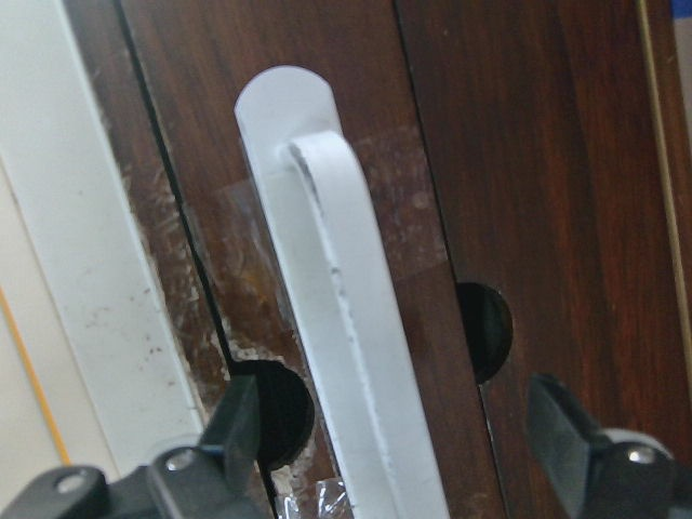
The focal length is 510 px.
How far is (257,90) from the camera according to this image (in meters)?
0.145

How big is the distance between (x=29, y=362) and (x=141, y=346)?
0.098 ft

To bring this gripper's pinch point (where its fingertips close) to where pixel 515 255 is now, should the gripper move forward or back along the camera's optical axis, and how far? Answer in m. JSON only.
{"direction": "forward", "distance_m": 0.024}

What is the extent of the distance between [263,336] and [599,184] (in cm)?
13.6

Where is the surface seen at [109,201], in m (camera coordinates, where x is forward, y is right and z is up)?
(0.143, -0.069, 0.016)

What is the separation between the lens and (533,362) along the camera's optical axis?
0.191m

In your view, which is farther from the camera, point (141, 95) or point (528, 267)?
point (528, 267)

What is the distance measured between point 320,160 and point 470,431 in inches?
4.63

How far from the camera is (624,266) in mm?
199

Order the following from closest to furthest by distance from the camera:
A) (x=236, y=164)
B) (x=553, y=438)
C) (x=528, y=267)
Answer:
(x=553, y=438), (x=236, y=164), (x=528, y=267)

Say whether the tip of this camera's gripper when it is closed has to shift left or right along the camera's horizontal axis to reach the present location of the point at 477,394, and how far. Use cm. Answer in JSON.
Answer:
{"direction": "right", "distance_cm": 3.3}

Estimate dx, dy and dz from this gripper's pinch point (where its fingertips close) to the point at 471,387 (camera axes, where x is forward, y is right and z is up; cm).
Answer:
(2.3, 3.1, -0.8)

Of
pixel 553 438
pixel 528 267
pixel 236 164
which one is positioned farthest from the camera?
pixel 528 267

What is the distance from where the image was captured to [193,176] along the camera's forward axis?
14.5 cm

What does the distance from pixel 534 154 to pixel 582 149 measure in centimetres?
2.1

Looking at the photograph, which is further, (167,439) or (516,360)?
(516,360)

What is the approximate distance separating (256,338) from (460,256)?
0.244ft

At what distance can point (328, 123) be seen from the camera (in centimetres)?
15.2

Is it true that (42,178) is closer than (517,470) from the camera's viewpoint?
Yes

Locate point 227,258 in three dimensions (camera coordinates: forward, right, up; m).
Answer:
(0.150, -0.038, 0.000)

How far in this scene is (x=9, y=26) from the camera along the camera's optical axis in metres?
0.131

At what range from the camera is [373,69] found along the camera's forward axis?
15.9 centimetres

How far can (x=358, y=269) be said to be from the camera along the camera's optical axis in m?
0.126

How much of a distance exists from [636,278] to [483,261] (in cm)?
7.0

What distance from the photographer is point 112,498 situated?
3.79 inches

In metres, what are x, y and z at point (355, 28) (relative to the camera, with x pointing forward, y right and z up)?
(0.156, 0.000, 0.070)

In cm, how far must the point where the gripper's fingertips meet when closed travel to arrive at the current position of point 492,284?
5.3
